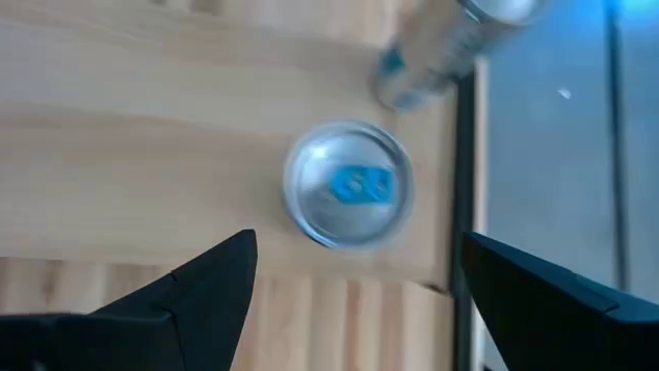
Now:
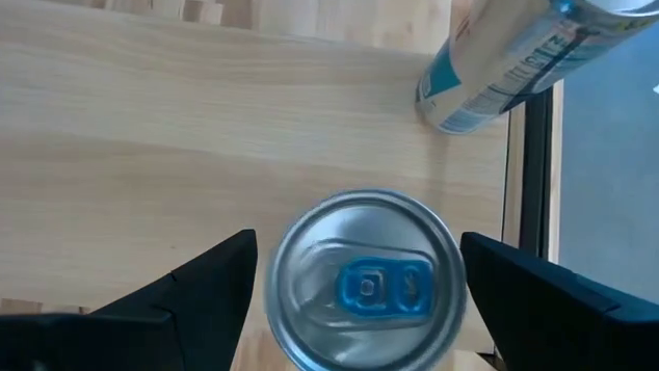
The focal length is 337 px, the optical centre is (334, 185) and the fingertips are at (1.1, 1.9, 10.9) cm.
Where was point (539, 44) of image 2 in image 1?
[458, 38]
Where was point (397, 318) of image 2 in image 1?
[372, 204]
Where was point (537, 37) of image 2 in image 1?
[457, 33]
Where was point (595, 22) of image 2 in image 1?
[489, 24]
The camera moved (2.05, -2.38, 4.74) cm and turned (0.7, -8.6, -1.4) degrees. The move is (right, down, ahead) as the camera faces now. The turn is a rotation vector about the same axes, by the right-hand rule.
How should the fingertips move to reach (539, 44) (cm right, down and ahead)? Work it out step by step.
Same point in image 1: (458, 38)
Lens distortion: small
With the camera's turn undone = (458, 38) rotated by (-0.7, 8.6, 1.4) degrees = (522, 36)
Parallax in x = 522 - 539 = -17 px
Pixels from centre = 522 - 334 = 188 px
Depth = (focal length × move right - pixels from centre × move ahead) / parallax = (337 × 2.05 - 188 × 4.74) / (-17) = (690.85 - 891.12) / (-17) = -200.27 / (-17) = 11.8 cm
Right of the camera = (x - centre x) × depth / focal length = (539 - 334) × 11.8 / 337 = 7.2 cm
Down from the camera = (y - centre y) × depth / focal length = (44 - 185) × 11.8 / 337 = -4.9 cm
From the fingertips = (right, down, depth) - fingertips = (7.2, -4.9, 11.8) - (1.1, 1.9, 10.9) = (6.1, -6.8, 0.9) cm
Is that point where the fingertips would close? no
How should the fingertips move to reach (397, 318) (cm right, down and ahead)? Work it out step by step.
Same point in image 1: (372, 204)
Lens distortion: small
With the camera's turn undone = (372, 204) rotated by (-0.7, 8.6, 1.4) degrees = (424, 210)
Parallax in y = 210 - 318 = -108 px
Pixels from centre = 210 - 185 = 25 px
Depth = (focal length × move down - pixels from centre × move ahead) / parallax = (337 × (-2.38) - 25 × 4.74) / (-108) = (-802.06 - 118.5) / (-108) = -920.56 / (-108) = 8.5 cm
Right of the camera = (x - centre x) × depth / focal length = (397 - 334) × 8.5 / 337 = 1.6 cm
Down from the camera = (y - centre y) × depth / focal length = (318 - 185) × 8.5 / 337 = 3.4 cm
From the fingertips = (right, down, depth) - fingertips = (1.6, 3.4, 8.5) - (1.1, 1.9, 10.9) = (0.5, 1.5, -2.4) cm
Is that point where the fingertips would close? maybe
